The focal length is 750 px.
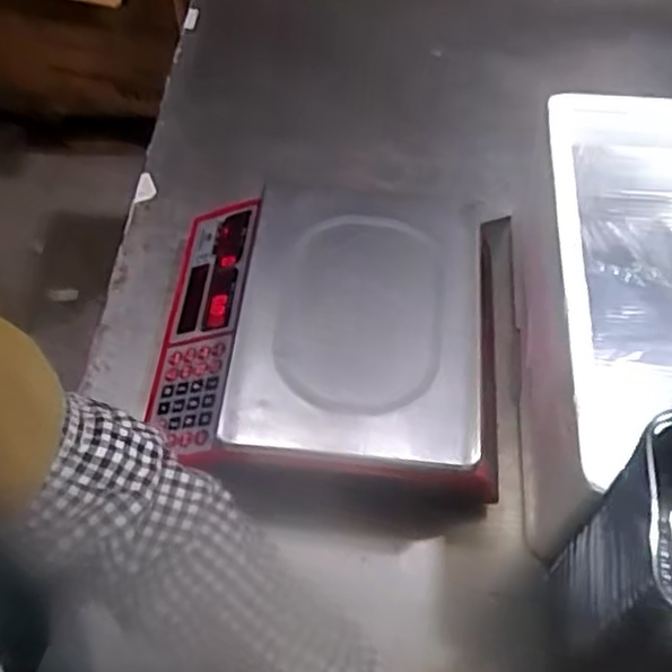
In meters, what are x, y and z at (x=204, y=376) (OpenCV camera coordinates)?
(-0.123, 0.038, 0.704)

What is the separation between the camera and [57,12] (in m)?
1.908

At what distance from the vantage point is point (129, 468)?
39.1 cm

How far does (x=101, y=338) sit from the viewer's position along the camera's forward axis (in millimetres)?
811

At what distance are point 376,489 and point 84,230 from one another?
1.455 metres

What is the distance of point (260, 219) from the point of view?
2.508 ft

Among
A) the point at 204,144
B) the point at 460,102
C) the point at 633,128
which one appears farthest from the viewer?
the point at 460,102

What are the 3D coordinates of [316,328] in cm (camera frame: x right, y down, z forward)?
(-1.8, -0.7, 69.2)

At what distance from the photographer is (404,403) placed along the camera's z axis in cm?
64.9

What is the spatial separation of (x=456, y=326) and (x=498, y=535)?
0.202m

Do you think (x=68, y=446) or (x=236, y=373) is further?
(x=236, y=373)

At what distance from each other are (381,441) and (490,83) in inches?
23.76

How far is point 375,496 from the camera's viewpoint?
68.9 cm

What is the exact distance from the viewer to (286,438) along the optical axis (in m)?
0.634

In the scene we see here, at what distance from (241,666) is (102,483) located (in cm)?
14.3

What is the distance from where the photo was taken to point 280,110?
1034mm

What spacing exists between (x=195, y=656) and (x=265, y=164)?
0.604 meters

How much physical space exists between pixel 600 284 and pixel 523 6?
61.1cm

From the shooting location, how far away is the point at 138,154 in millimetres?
2132

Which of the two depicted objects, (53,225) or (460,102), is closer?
(460,102)

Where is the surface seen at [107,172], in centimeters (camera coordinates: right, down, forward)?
(-65.9, -47.3, 216.1)

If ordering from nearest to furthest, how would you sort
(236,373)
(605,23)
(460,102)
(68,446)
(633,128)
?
(68,446) → (236,373) → (633,128) → (460,102) → (605,23)
